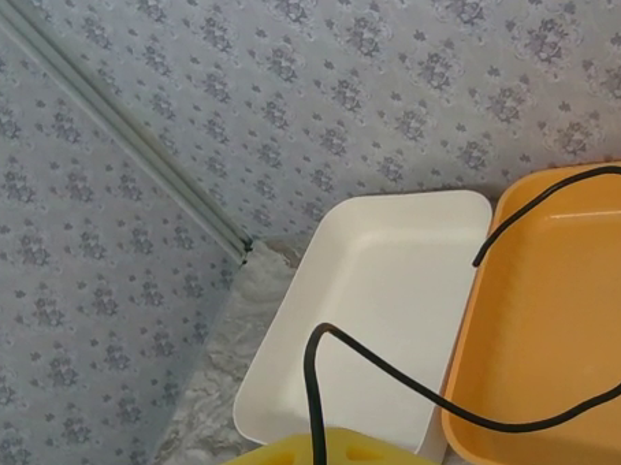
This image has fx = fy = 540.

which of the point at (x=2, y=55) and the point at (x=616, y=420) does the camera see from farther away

Probably the point at (x=2, y=55).

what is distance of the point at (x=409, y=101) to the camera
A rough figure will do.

About 64cm.

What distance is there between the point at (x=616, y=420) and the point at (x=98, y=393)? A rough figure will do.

Best guess: 67cm.

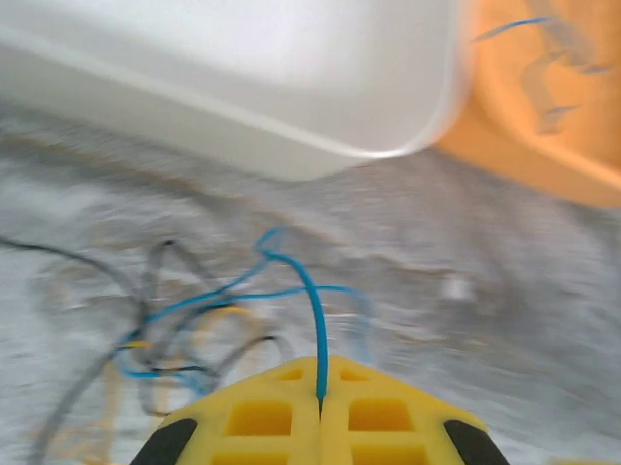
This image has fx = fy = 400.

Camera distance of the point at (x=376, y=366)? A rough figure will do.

I'd estimate 22cm.

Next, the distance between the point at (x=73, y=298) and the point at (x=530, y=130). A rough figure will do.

Somewhere around 22cm.

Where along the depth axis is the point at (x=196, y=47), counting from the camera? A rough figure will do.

Close to 19cm.

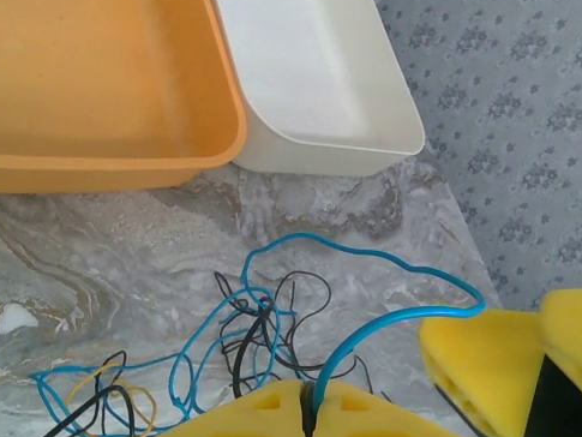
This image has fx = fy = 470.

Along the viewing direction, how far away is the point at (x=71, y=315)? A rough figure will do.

Roughly 31cm.

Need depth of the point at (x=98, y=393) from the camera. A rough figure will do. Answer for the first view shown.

Estimated at 78cm.

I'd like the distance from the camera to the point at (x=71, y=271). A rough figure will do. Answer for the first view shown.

Its depth is about 76cm.

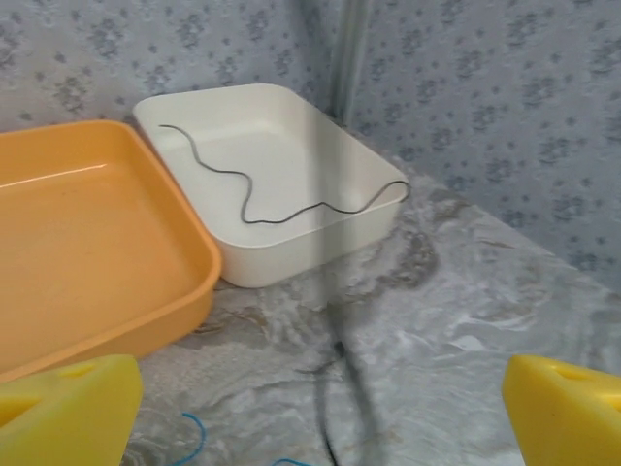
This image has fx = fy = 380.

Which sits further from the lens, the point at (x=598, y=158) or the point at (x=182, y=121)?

The point at (x=182, y=121) is farther.

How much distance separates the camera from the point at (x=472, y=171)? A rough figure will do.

It's about 65cm away.

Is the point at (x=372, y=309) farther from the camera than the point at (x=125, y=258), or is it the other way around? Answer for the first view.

The point at (x=125, y=258) is more distant.

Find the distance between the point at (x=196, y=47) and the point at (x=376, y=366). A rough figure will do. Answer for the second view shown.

Approximately 19cm.

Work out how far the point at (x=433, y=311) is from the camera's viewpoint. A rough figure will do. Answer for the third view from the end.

About 24cm.

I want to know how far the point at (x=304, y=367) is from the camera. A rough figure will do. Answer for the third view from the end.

Approximately 8cm.

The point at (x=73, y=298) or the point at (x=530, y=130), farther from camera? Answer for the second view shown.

That's the point at (x=530, y=130).

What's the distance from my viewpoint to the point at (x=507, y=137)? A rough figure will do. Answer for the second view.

About 19cm from the camera.

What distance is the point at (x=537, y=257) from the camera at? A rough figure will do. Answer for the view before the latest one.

The depth is 68cm.

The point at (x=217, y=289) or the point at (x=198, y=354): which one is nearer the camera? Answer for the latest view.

Should be the point at (x=198, y=354).

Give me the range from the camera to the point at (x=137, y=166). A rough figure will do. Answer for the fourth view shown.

It's roughly 49cm from the lens.

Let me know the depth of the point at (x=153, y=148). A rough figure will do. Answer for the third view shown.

The camera is 39cm from the point at (x=153, y=148).

